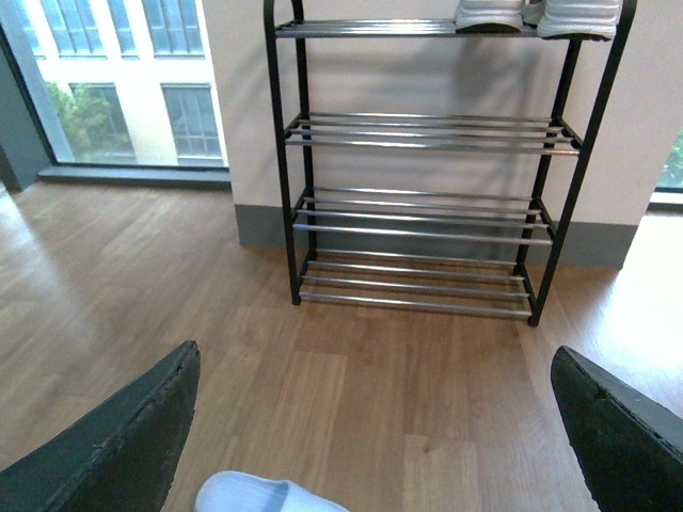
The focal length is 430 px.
the spot at pixel (598,304) camera range - 91.4 cm
the spot at pixel (552,476) vs the spot at pixel (503,321) farther - the spot at pixel (503,321)
extra camera distance the spot at pixel (239,164) compared to the spot at pixel (297,339) - 19.1 cm
range to the spot at pixel (496,296) - 93.7 cm
sensor-to-spot at pixel (215,48) distance - 87.3 cm
the spot at pixel (503,321) to the spot at pixel (598,304) straight line - 23.0 cm
